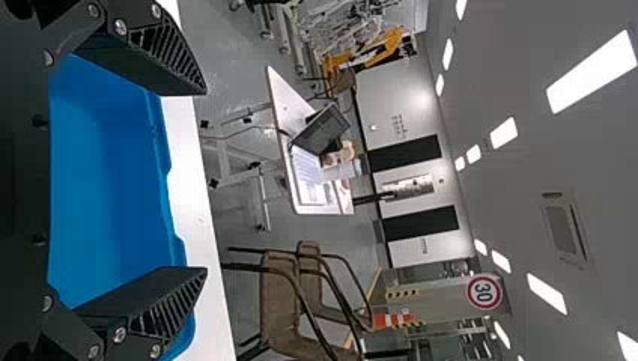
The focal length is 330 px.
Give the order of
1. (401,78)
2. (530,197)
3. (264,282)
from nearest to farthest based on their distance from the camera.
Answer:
1. (264,282)
2. (530,197)
3. (401,78)

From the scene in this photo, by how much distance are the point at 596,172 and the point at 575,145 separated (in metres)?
0.35

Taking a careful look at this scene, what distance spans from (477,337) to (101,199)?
11.18 m

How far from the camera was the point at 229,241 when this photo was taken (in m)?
2.00

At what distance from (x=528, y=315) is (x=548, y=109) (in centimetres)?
419.3

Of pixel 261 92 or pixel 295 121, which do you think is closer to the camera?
pixel 295 121

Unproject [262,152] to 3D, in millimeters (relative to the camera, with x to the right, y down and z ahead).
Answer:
(-536, -229, 2850)

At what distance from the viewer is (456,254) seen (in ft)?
29.41

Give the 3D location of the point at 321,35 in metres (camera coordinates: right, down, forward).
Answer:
(-0.048, -2.365, 5.357)

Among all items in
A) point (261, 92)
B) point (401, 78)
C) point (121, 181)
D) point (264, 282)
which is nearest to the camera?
point (121, 181)

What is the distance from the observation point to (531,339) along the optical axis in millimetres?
5993

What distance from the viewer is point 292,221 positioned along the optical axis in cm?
314.9

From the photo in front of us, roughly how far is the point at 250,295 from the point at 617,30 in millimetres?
3113

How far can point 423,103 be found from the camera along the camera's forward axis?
7.95 m

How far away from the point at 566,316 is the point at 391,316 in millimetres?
2271

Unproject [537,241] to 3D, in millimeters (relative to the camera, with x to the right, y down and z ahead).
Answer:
(3067, 897, 4651)

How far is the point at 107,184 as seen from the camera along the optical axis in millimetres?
382

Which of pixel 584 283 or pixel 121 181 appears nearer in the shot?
pixel 121 181

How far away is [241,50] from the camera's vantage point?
9.503 ft

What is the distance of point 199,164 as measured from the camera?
0.58 metres

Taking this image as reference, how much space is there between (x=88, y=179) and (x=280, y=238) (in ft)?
8.07

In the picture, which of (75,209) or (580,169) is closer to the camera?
(75,209)

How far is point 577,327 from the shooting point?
404.1 centimetres
